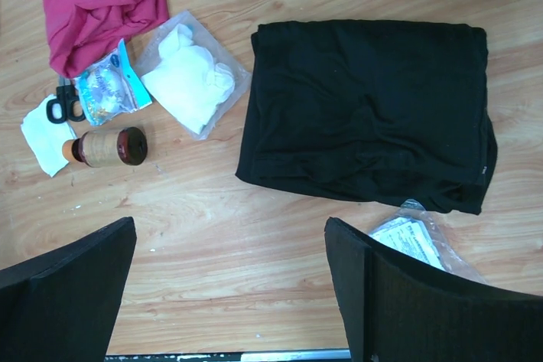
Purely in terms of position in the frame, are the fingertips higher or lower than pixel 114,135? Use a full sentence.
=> In the frame, the fingertips appear lower than pixel 114,135.
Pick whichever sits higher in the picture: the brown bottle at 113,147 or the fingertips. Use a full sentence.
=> The brown bottle at 113,147 is higher in the picture.
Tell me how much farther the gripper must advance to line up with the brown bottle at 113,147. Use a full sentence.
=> Along the tool axis, the brown bottle at 113,147 sits beyond the tool tip by 7.2 in.
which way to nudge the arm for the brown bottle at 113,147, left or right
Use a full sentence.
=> With the gripper as reference, the brown bottle at 113,147 sits to the left.
